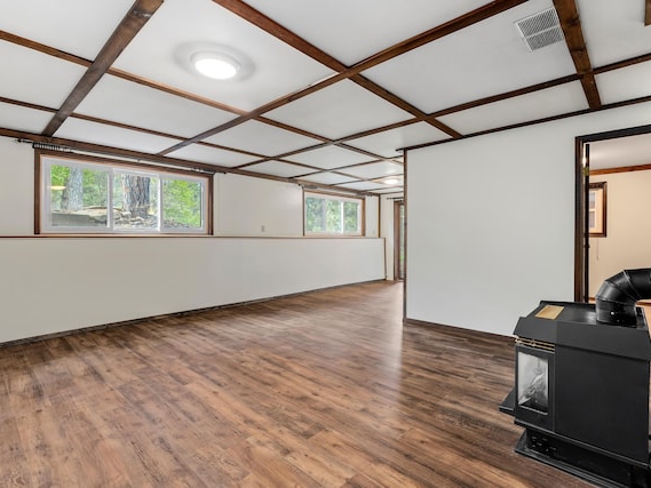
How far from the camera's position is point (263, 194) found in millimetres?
6482

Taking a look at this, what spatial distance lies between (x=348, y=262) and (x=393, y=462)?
642 centimetres

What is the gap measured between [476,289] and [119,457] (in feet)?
12.1

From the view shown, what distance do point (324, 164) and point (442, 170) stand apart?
1.98 m

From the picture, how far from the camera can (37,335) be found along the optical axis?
3.90 meters

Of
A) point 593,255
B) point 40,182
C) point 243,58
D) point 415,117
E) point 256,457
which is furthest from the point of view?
point 593,255

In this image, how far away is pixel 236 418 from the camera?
2.21 meters

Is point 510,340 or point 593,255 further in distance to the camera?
point 593,255

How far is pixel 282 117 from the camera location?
3.42m

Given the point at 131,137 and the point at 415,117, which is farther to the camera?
the point at 131,137

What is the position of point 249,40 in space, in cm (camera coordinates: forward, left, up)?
(211, 47, 127)

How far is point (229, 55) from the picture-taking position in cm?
228

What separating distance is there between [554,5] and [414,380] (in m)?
2.65

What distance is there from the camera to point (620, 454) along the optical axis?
1629 millimetres

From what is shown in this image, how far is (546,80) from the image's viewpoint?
105 inches

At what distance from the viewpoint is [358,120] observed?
139 inches

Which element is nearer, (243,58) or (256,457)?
(256,457)

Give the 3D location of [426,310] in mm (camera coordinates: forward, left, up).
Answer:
(4451, -1328, -875)

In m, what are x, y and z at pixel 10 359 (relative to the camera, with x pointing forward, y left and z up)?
(3.31, 3.09, -1.13)

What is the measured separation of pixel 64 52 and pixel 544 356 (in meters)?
3.50

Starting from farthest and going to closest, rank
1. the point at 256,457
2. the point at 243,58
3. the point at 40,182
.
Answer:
the point at 40,182
the point at 243,58
the point at 256,457

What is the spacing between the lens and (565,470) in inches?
67.9

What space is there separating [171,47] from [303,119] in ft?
4.93
